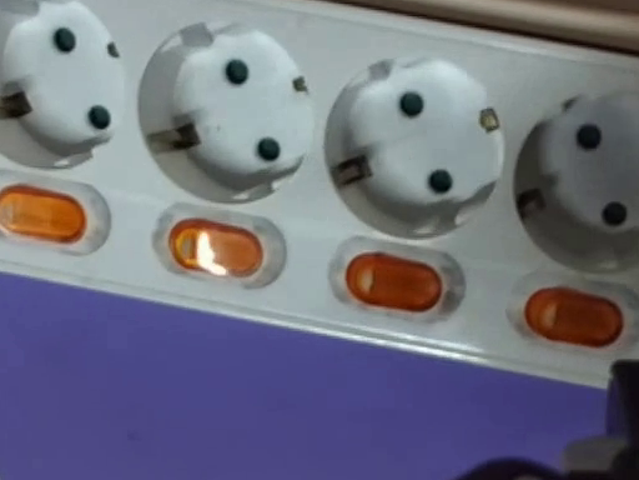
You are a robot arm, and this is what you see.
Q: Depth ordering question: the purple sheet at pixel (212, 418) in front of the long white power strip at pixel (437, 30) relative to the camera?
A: No
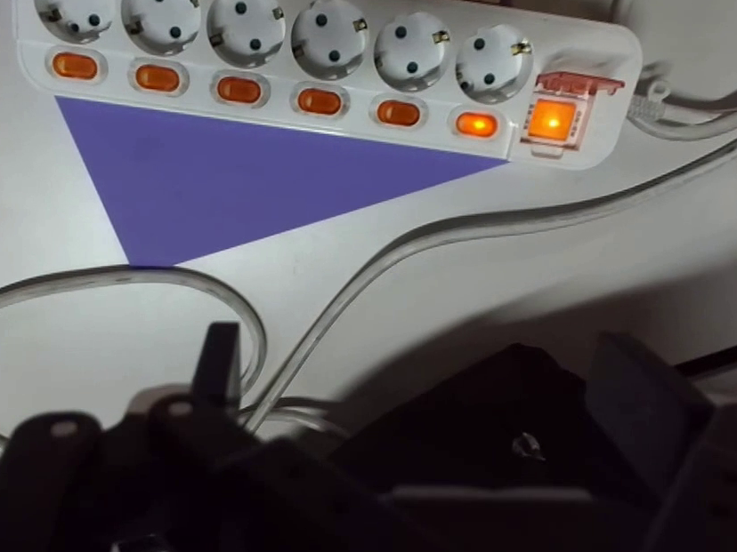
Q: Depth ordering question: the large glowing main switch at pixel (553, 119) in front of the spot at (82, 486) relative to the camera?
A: No
